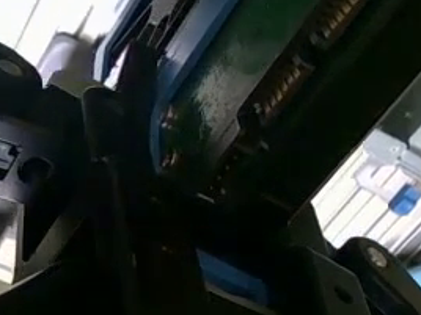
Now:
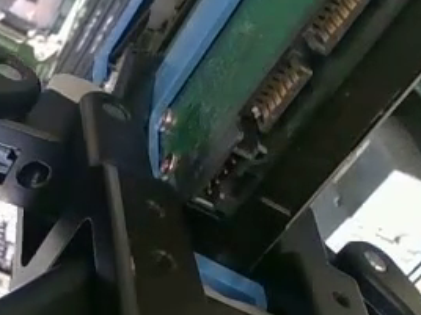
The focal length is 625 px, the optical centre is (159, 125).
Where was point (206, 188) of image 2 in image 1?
moved
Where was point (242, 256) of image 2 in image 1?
moved
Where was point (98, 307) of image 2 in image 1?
on the gripper
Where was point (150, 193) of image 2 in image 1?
on the gripper
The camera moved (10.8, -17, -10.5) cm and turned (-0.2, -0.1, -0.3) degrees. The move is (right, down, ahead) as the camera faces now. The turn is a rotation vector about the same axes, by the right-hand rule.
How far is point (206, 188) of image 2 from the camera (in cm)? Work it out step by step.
In image 1: it moved, so can't triangulate
Estimated depth ~ 11.1 cm
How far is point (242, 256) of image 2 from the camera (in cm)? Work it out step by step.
In image 1: it moved, so can't triangulate
Estimated depth ~ 11.3 cm
